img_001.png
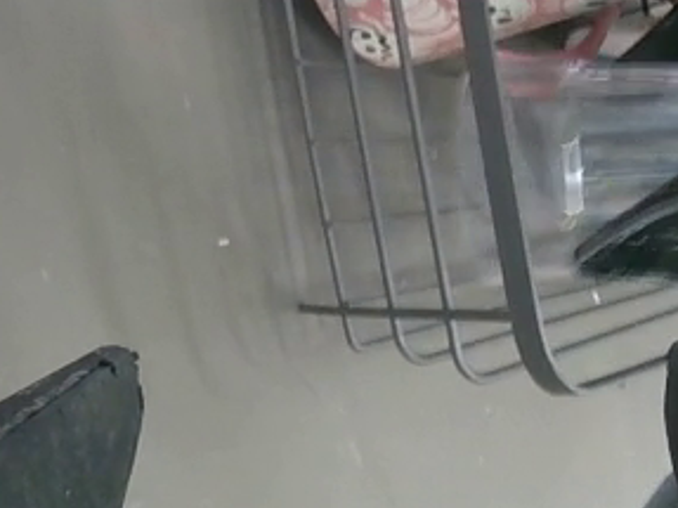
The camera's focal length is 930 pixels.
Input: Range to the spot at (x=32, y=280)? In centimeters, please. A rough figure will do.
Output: 28 centimeters
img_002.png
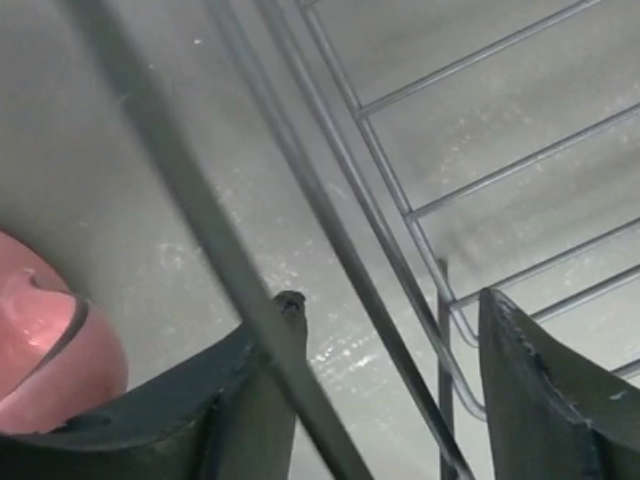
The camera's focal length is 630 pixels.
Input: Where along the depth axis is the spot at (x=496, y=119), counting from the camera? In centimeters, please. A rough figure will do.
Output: 18 centimeters
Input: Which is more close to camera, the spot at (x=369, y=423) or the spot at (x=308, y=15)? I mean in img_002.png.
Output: the spot at (x=308, y=15)
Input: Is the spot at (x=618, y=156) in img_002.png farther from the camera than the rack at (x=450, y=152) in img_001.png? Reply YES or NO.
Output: NO
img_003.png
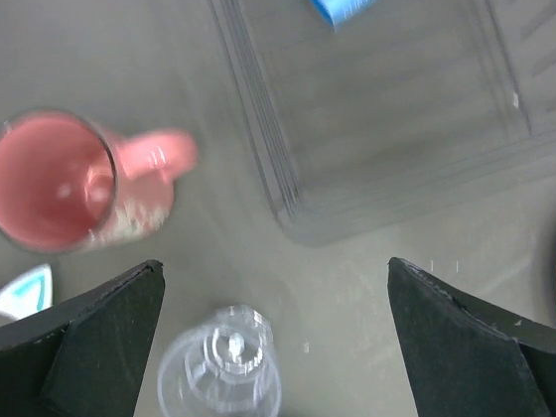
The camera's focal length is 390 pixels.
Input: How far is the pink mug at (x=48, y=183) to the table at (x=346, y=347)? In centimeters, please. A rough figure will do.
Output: 27 centimeters
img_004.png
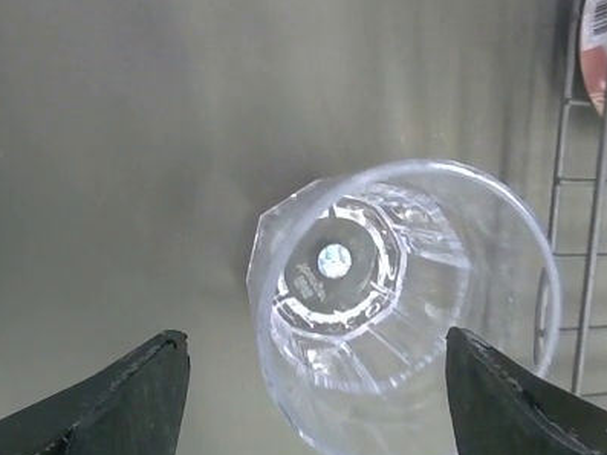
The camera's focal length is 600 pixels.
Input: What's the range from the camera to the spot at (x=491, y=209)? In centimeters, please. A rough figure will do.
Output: 17 centimeters
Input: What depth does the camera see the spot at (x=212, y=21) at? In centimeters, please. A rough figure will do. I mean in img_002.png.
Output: 17 centimeters
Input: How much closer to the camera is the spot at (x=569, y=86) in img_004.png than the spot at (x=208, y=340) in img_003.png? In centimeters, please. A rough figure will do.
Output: 10 centimeters
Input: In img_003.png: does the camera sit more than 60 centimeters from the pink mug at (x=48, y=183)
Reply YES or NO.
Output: NO
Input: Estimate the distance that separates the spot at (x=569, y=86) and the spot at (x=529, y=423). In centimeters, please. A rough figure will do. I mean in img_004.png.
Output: 19 centimeters
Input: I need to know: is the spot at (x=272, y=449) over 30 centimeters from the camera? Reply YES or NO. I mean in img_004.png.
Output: NO
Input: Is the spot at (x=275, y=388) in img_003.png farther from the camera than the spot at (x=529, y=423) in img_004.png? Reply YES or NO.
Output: YES
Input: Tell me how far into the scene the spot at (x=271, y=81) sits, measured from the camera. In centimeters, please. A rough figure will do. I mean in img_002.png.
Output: 18 centimeters
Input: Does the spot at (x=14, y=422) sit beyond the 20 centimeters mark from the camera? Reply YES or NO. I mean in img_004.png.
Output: NO
